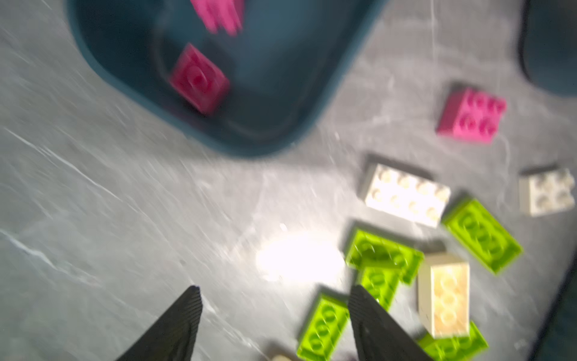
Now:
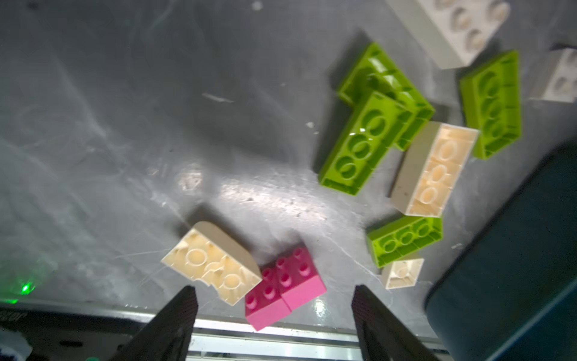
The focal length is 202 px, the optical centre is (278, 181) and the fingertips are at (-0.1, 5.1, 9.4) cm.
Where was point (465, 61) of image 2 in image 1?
[433, 224]
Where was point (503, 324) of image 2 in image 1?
out of view
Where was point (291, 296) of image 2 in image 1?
out of view
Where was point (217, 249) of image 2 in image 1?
out of view
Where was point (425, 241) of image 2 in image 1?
[471, 350]
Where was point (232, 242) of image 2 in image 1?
out of view
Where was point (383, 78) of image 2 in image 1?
[375, 245]
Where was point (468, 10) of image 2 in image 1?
[417, 202]
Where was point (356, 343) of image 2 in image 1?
out of view
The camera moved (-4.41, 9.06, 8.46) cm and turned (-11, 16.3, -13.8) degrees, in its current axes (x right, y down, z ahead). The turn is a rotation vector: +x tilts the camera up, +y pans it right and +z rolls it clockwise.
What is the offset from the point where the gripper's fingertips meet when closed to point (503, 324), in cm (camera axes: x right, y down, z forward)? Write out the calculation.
Same point in image 1: out of view, so can't triangulate
Estimated depth: about 16.0 cm
Right of the camera: about 18.0 cm
Down from the camera: about 10.6 cm
From the fingertips = (right, down, depth) - fingertips = (18.0, 10.6, 16.0) - (-0.1, 5.1, 9.4) = (18.1, 5.5, 6.6) cm
Is that point where the fingertips would close? no
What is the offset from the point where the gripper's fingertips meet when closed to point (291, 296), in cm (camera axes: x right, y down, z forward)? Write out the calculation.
Same point in image 1: out of view, so can't triangulate
Estimated depth: about 14.9 cm
Right of the camera: about 0.9 cm
Down from the camera: about 7.9 cm
From the fingertips = (right, down, depth) - fingertips = (0.9, 7.9, 14.9) - (-0.1, 5.1, 9.4) = (1.0, 2.8, 5.5) cm
Is that point where the fingertips would close? no
